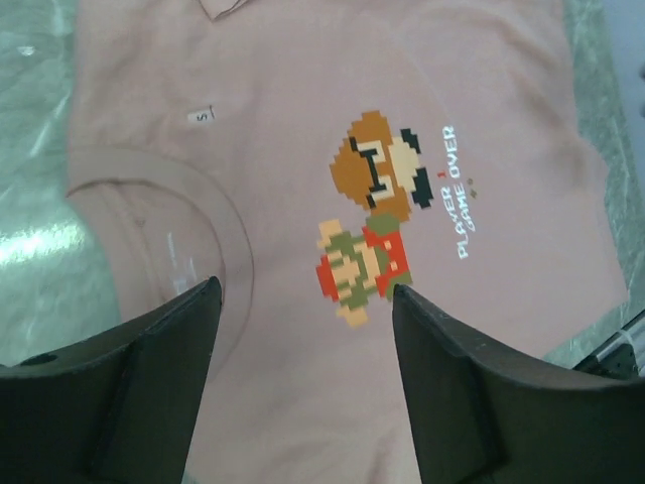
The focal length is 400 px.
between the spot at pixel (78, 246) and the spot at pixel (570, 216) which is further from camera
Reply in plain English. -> The spot at pixel (570, 216), it's more distant.
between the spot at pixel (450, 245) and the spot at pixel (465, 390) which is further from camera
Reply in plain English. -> The spot at pixel (450, 245), it's more distant.
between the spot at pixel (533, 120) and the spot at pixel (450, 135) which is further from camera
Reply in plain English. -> The spot at pixel (533, 120), it's more distant.
